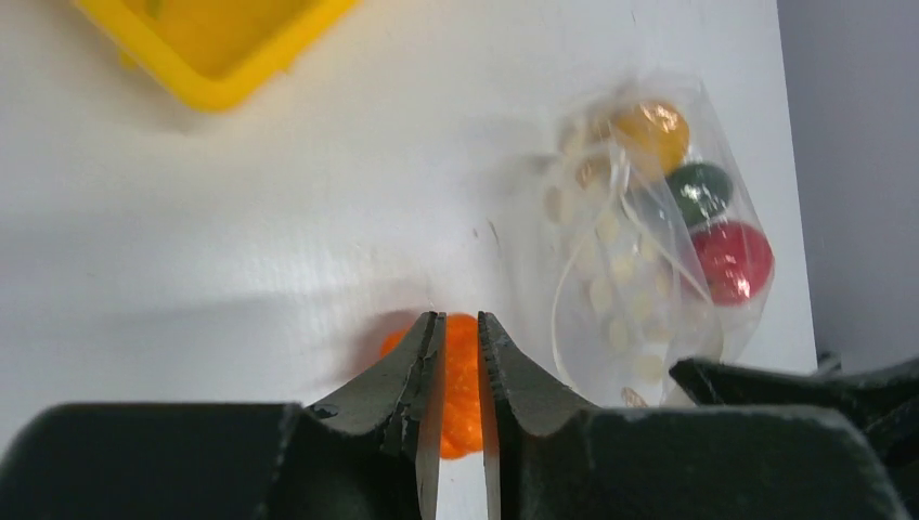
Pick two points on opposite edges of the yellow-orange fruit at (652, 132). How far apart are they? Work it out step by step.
True size ≈ 7.0 cm
Edges: (633, 106), (677, 166)
Apparent size = √((677 - 633)² + (166 - 106)²) = 74 px
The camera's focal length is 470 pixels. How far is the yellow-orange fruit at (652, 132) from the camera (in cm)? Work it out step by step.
Distance = focal length · true size / apparent size = 470 · 7.0 / 74 = 44.5 cm
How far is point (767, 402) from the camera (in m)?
0.260
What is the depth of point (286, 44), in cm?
21.9
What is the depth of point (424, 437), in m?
0.082
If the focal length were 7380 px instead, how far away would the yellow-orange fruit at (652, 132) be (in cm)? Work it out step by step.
Distance = focal length · true size / apparent size = 7380 · 7.0 / 74 = 698.1 cm
